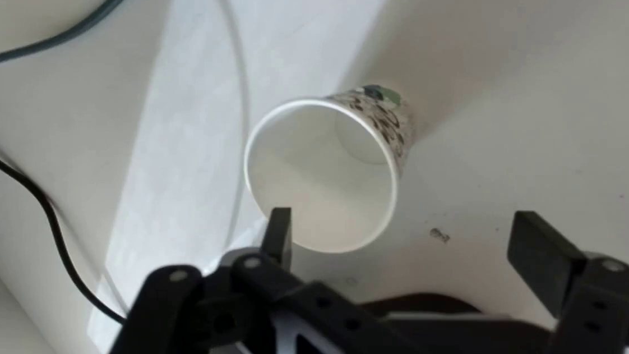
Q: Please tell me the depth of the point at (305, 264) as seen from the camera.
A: 40.1 cm
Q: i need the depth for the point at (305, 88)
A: 33.1 cm
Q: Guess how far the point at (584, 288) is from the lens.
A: 9.6 cm
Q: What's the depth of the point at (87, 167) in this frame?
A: 48.3 cm
